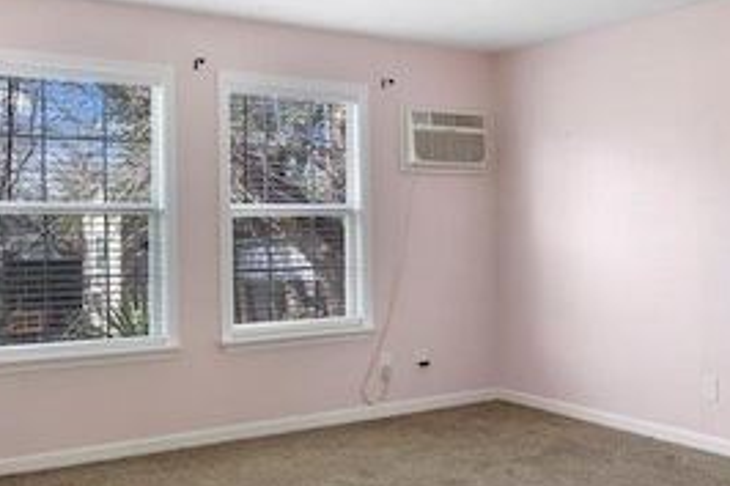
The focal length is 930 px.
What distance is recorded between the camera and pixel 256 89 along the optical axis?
18.4 feet

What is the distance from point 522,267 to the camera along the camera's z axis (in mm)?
6224

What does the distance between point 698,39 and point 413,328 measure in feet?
8.41

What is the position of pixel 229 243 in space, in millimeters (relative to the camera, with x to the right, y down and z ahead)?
(-755, 1, 5514)

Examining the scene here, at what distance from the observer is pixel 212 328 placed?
17.9 ft

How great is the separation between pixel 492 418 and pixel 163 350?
6.66ft

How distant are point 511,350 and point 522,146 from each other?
4.58 ft

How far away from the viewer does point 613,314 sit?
5472 millimetres

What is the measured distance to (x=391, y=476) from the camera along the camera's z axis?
4.60 metres

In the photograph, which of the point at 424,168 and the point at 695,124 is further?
the point at 424,168

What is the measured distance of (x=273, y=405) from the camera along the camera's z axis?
5.65 metres

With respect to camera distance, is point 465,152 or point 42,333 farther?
point 465,152

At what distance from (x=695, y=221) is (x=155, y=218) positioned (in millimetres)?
2967

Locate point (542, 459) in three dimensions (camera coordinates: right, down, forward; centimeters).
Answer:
(93, 114, 479)

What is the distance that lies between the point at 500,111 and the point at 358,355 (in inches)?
77.2

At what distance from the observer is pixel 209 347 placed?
546cm

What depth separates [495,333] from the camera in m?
6.46

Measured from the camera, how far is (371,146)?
5983mm

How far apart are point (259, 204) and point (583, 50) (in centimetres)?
219

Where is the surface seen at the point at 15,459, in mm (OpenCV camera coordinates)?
(-1720, 1088, 4955)

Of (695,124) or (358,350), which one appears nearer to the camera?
(695,124)
